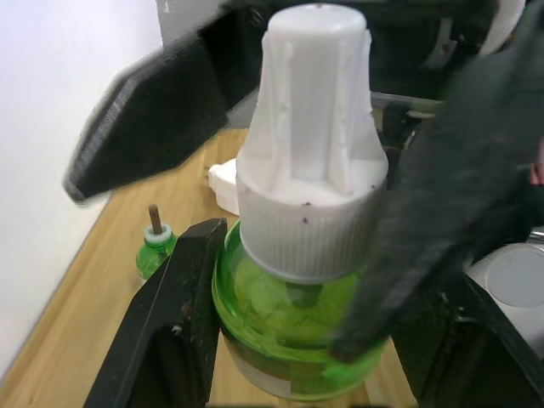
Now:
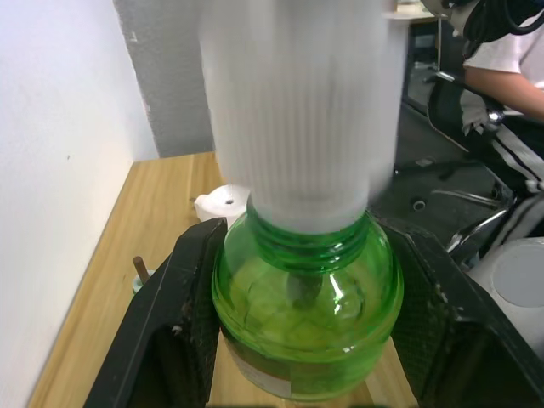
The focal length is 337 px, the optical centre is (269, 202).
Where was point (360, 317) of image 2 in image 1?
moved
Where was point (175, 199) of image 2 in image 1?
[189, 168]
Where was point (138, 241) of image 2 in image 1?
[149, 202]
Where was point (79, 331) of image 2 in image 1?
[86, 274]
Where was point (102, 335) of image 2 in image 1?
[107, 280]
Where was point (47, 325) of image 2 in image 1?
[56, 265]
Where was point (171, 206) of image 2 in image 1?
[184, 174]
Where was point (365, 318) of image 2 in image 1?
moved
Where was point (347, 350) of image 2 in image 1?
moved
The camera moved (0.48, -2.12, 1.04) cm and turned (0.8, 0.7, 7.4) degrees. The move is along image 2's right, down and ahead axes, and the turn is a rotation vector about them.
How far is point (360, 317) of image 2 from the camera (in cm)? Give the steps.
Match in image 1: it moved, so can't triangulate
Depth ≈ 6.6 cm
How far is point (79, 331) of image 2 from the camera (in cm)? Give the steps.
Match in image 1: (86, 274)
Lens distortion: small
Corrected for the turn = (86, 274) rotated by (-0.8, -0.7, -7.4) degrees = (91, 303)
Shift in y = 303 - 331 = -28 px
Pixels from centre = 303 - 202 = 101 px
Depth = (focal length * move down - pixels from centre * move ahead) / shift = (337 * (-2.12) - 101 * 1.04) / (-28) = (-714.44 - 105.04) / (-28) = -819.48 / (-28) = 29.3 cm
